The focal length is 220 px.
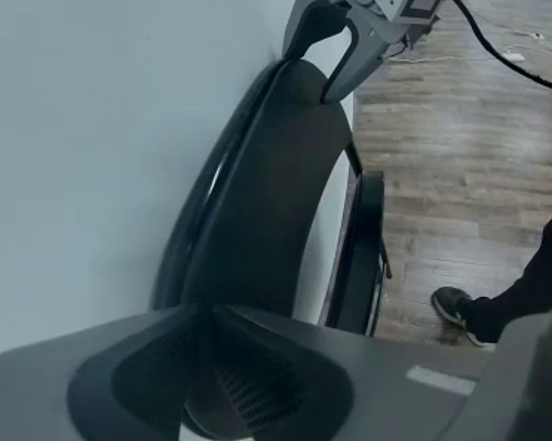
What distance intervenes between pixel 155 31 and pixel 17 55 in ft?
0.282

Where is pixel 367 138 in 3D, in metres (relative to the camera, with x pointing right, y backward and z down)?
(0.553, -1.303, -0.460)

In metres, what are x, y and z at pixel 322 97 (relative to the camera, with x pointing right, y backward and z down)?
(0.059, -0.239, -0.135)

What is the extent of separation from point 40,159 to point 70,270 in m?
0.053

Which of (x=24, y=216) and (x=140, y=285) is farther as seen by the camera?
(x=140, y=285)

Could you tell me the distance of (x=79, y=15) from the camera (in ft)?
0.173

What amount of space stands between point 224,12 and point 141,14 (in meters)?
0.104

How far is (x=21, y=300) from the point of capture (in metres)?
0.052

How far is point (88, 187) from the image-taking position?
0.254ft

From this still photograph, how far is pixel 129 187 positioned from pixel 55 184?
39 mm

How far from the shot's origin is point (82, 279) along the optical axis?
79 millimetres

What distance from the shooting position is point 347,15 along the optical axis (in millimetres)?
171

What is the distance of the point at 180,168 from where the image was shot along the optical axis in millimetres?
129

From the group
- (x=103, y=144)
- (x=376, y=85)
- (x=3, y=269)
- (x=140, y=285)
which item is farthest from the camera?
(x=376, y=85)

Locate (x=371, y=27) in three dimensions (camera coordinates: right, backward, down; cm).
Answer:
(9.9, -16.5, -16.5)

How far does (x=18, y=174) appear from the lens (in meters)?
0.047

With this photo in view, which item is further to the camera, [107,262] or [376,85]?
[376,85]

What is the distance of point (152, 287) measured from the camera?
12.1cm

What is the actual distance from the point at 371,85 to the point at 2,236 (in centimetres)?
200.6

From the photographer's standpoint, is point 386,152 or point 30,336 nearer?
point 30,336

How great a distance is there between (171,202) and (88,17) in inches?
4.58

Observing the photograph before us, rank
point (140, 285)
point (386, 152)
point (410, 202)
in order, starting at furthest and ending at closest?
point (386, 152)
point (410, 202)
point (140, 285)

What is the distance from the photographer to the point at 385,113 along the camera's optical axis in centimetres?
137.4
